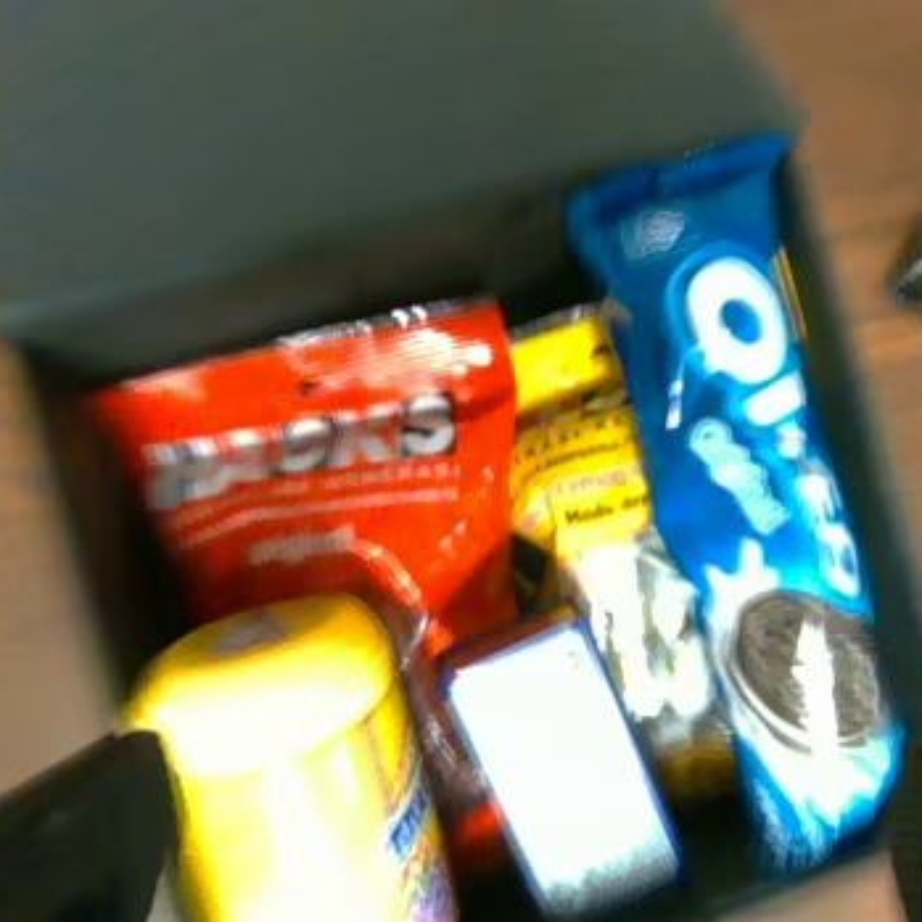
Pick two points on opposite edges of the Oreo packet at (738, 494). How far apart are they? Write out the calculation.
Actual size ~ 17.5 cm
Edge pixels: (676, 161), (808, 867)
Size in the image = sqrt((808 - 676)**2 + (867 - 161)**2) = 718 px
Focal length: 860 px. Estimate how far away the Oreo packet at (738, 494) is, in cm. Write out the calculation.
Distance from the camera = focal length * actual size / size in the image = 860 * 17.5 / 718 = 21.0 cm
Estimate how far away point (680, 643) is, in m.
0.242
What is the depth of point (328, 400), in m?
0.235
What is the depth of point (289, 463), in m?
0.230
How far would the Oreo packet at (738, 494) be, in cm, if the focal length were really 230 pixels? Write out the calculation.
Distance from the camera = focal length * actual size / size in the image = 230 * 17.5 / 718 = 5.6 cm
